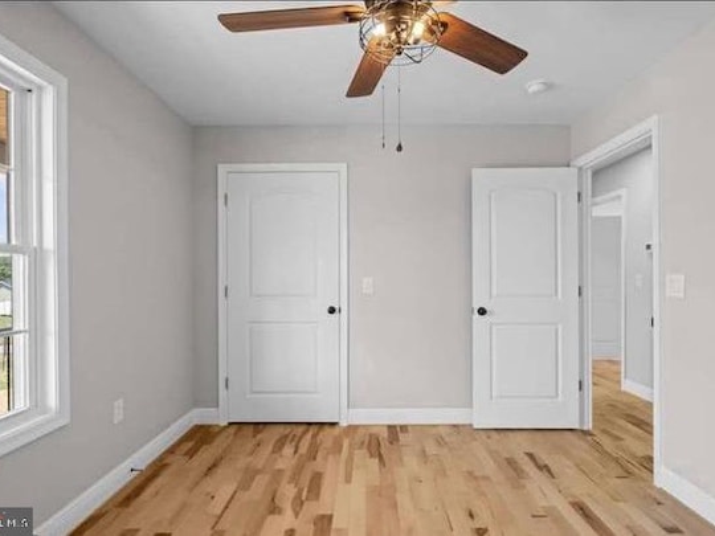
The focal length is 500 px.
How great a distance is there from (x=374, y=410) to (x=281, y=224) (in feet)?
5.47

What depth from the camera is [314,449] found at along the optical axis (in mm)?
3420

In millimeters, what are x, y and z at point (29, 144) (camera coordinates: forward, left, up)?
(2249, 1452, 546)

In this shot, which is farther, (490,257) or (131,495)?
(490,257)

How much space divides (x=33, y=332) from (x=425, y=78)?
8.22ft

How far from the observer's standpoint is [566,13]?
2.30m

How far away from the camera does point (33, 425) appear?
2134mm

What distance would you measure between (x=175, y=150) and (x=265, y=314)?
4.64ft

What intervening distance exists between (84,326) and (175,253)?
125 centimetres

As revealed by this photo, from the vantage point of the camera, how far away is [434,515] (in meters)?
2.47

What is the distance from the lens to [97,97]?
265 cm

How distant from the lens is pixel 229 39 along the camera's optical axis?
2.57 m

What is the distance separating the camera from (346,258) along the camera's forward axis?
157 inches

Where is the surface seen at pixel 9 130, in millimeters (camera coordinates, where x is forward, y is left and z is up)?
(2184, 1494, 592)

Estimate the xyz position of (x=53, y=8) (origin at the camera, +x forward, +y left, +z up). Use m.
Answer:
(2.27, 1.36, 1.17)

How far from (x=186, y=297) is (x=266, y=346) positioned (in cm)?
73

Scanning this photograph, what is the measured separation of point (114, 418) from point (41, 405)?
0.57m

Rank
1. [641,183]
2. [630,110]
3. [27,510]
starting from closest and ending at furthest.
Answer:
[27,510] → [630,110] → [641,183]

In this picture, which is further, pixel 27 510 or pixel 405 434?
pixel 405 434

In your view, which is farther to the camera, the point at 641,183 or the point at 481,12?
the point at 641,183

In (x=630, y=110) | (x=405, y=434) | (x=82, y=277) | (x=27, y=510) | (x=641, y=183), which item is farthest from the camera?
(x=641, y=183)

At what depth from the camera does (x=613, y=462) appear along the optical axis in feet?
10.3

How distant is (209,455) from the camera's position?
332cm
